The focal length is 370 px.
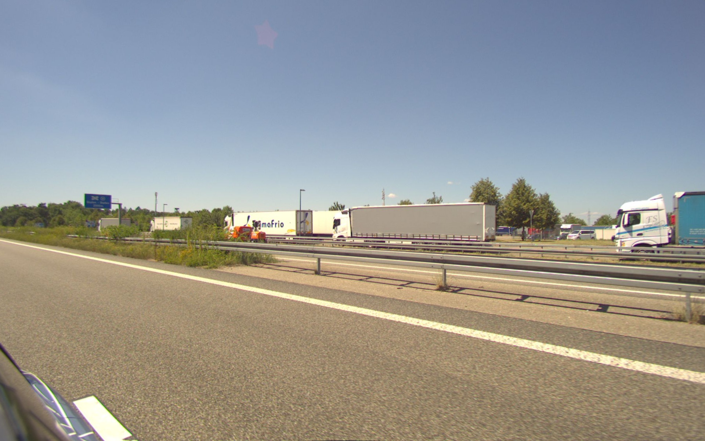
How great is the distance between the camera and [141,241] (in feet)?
62.0

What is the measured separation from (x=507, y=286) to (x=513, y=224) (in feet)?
144

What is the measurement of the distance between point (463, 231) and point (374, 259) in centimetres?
2279

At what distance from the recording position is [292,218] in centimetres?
4354

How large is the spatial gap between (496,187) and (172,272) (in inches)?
1551

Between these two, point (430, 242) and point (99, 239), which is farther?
point (430, 242)

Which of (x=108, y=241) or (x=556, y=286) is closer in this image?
(x=556, y=286)

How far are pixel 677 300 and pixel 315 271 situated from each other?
28.3 ft

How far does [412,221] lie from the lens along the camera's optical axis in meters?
33.0

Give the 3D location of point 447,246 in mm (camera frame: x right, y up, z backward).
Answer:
(7569, -1944, -27531)

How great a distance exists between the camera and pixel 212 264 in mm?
12314

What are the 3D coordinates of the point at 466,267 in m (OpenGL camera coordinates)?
(2.43, -0.95, -7.42)

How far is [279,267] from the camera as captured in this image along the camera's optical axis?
12432 mm

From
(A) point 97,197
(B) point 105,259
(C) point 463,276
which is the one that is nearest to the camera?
(C) point 463,276

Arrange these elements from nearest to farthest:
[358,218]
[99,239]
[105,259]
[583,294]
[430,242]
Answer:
[583,294], [105,259], [99,239], [430,242], [358,218]

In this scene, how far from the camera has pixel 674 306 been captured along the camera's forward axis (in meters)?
6.48

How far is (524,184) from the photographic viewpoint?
48.5 meters

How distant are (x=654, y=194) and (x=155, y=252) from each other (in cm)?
2757

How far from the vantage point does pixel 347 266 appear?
13023mm

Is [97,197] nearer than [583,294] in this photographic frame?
No

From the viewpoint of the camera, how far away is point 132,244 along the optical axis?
19.6 metres

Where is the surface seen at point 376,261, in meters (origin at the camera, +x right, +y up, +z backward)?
(0.71, -0.99, -8.91)

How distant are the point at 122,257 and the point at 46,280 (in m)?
7.57
